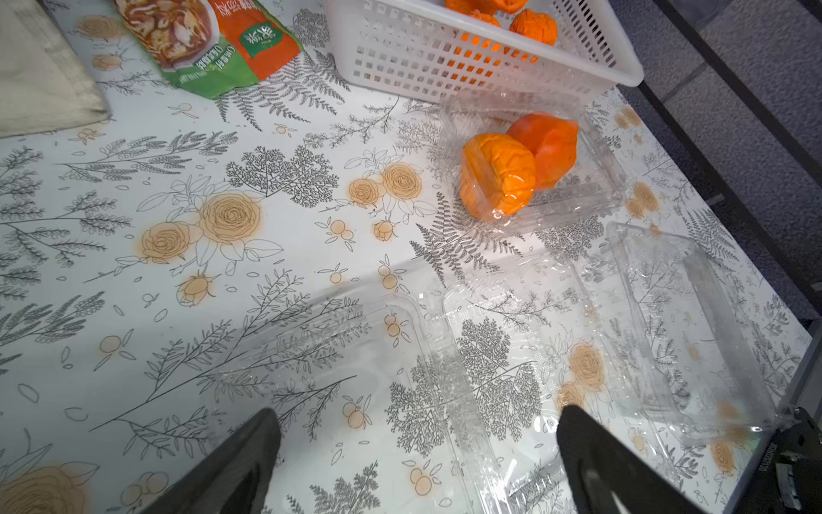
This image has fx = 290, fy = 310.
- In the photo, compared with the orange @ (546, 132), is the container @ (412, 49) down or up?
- Up.
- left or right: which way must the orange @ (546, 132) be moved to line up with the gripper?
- Left.
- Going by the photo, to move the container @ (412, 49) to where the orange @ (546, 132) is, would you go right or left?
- Right.
